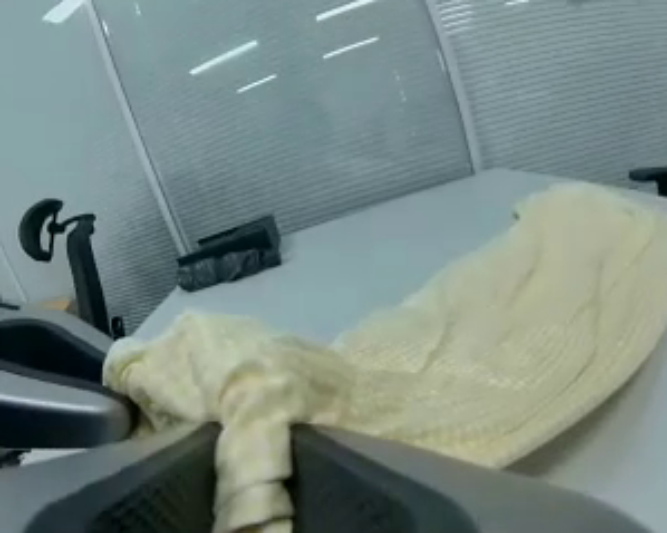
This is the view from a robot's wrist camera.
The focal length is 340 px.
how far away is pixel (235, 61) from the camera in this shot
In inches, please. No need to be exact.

Approximately 37 inches.

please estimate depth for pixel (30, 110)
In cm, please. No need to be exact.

Around 97 centimetres.

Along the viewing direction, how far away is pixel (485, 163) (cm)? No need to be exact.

About 107 centimetres from the camera.

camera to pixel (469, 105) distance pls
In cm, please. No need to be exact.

The depth is 100 centimetres.

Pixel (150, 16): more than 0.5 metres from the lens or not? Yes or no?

Yes.

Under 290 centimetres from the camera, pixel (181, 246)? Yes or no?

Yes.

